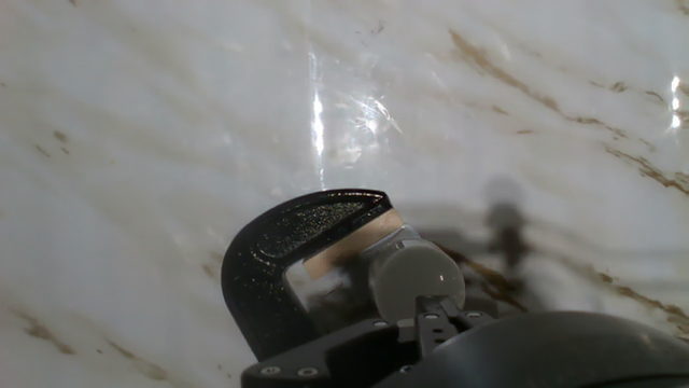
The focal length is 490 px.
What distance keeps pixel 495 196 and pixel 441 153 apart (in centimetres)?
5.1

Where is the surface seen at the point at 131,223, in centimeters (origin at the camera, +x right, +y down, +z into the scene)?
(-16.0, 2.0, 35.7)

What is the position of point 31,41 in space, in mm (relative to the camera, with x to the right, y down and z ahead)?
(-230, -111, 350)

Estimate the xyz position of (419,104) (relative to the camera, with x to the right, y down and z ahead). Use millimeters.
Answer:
(50, -68, 358)

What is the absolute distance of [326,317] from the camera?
36.2 cm

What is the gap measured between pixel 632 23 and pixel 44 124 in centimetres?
43.5

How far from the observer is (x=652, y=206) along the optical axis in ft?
1.196

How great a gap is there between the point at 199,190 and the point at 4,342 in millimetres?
183

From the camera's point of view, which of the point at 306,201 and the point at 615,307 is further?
the point at 615,307

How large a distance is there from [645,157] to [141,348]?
15.70 inches

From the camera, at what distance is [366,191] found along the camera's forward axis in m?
0.343

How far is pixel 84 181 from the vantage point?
355mm

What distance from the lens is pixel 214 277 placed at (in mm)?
359

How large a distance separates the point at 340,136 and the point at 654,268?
255 mm

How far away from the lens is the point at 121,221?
1.170 ft

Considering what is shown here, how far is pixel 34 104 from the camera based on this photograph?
0.352 m

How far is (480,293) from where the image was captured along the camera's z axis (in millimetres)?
365

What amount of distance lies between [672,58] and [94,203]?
437 millimetres

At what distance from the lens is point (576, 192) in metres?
0.363
